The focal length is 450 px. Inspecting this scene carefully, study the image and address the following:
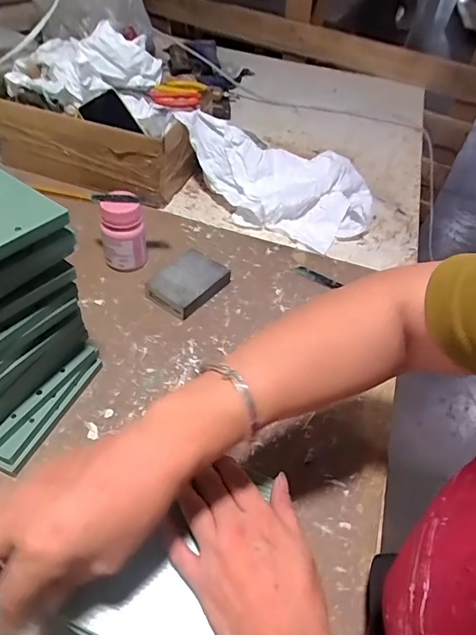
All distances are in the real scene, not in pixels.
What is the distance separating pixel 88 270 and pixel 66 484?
1.408 ft

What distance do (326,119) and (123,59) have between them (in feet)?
1.688

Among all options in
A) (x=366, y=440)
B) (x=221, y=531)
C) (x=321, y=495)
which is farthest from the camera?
(x=366, y=440)

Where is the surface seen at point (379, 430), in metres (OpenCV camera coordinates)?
(0.157, 0.125, 0.494)

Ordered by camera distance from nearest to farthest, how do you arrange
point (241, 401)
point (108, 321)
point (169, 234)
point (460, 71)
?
1. point (241, 401)
2. point (108, 321)
3. point (169, 234)
4. point (460, 71)

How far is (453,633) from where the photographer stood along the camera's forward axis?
179 mm

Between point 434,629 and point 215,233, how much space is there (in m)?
0.605

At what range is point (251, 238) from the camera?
72.4cm

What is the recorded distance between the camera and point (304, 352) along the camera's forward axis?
0.293 metres

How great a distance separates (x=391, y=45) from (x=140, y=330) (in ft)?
3.215

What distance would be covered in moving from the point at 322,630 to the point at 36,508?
185 mm

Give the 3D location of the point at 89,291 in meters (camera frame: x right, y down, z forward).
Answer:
(-0.203, -0.036, 0.608)

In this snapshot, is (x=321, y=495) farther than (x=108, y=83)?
No

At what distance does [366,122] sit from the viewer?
1.075 metres

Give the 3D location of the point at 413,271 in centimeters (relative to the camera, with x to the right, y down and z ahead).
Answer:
(13.0, -3.4, 33.1)

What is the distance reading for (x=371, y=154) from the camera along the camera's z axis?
97.6 cm

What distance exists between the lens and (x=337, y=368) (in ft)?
0.950

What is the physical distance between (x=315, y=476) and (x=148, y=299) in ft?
1.016

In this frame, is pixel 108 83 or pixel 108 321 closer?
pixel 108 321

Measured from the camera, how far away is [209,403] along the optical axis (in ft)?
0.918

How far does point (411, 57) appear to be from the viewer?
1123 millimetres

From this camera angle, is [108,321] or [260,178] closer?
[108,321]

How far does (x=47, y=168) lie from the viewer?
787 millimetres
